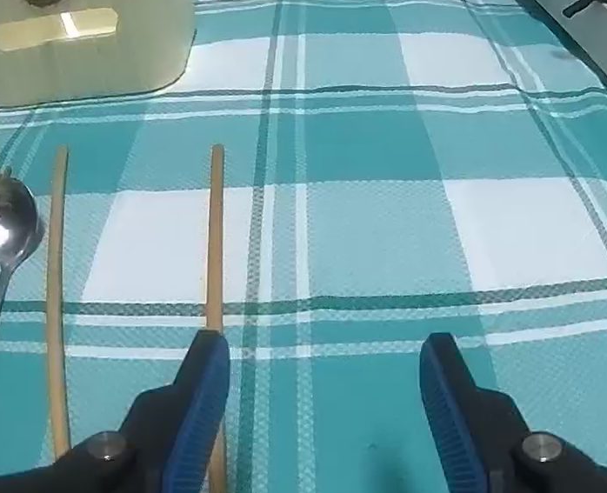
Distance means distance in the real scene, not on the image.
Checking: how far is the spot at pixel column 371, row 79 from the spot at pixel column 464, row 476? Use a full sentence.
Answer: The vector from the spot at pixel column 371, row 79 to the spot at pixel column 464, row 476 has a length of 31.2 cm.
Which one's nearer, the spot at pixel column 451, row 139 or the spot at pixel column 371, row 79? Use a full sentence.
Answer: Depth-wise, of the spot at pixel column 451, row 139 and the spot at pixel column 371, row 79, the nearer is the spot at pixel column 451, row 139.
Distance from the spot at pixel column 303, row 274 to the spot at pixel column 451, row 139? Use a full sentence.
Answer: The distance separating the spot at pixel column 451, row 139 and the spot at pixel column 303, row 274 is roughly 13.3 cm.
